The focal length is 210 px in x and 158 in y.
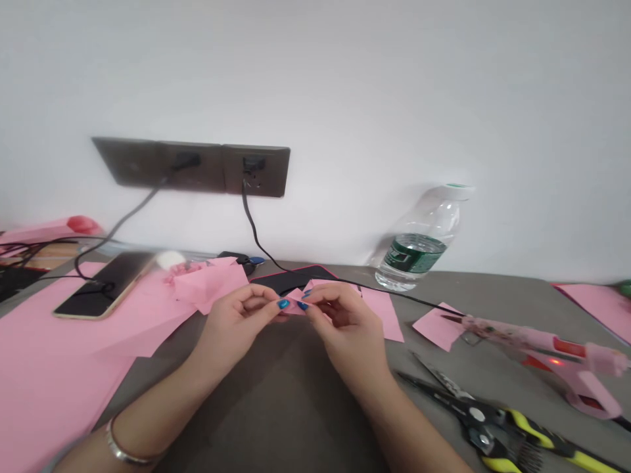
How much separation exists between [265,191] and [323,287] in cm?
18.3

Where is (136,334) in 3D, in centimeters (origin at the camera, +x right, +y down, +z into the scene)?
(-22.0, 16.5, 21.0)

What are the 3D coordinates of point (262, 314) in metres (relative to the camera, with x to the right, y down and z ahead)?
(-0.056, 0.112, 0.212)

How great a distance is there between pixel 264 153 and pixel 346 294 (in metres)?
0.230

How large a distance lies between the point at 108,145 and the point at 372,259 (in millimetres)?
476

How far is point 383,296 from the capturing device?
1.188 ft

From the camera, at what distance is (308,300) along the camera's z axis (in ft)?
0.758

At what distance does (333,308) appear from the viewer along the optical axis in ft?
0.857

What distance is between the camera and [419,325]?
1.016 feet

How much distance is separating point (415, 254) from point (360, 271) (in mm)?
125

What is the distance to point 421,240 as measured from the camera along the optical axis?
0.349 metres

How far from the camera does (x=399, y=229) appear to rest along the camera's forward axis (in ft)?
1.135

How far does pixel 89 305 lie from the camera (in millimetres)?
260

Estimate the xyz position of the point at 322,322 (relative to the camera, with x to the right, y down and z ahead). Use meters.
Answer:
(0.005, 0.118, 0.219)

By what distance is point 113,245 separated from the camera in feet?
1.076

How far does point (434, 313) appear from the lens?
1.135 ft
